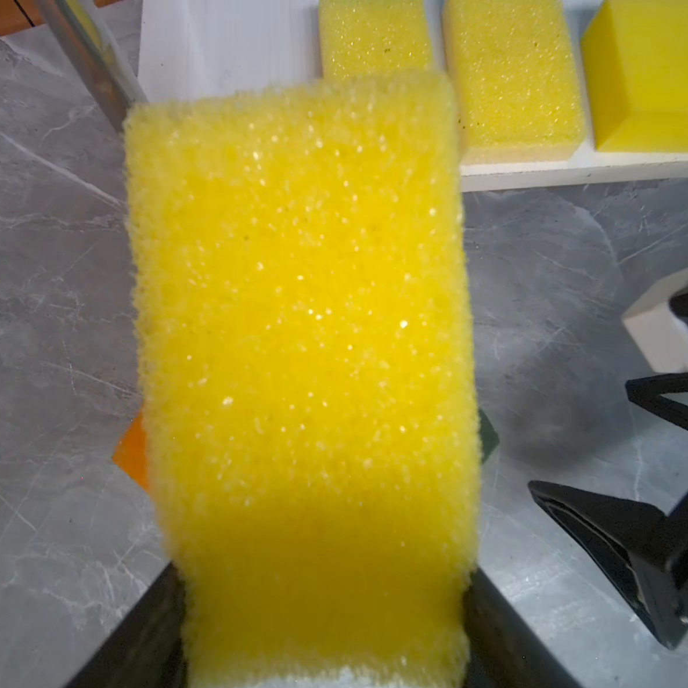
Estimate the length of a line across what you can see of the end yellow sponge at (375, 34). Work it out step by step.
Physical span ~ 6.8 cm
Edges: (320, 40), (428, 29)
Span in pixels = sqrt((428 - 320)**2 + (40 - 29)**2) = 109 px
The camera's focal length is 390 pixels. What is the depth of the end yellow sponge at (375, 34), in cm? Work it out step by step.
Distance from the camera = focal length * physical span / span in pixels = 390 * 6.8 / 109 = 24.3 cm
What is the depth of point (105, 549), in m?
0.263
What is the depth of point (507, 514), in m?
0.263
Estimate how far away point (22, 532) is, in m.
0.267
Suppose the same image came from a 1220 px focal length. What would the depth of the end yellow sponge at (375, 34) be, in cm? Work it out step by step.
Distance from the camera = focal length * physical span / span in pixels = 1220 * 6.8 / 109 = 76.1 cm
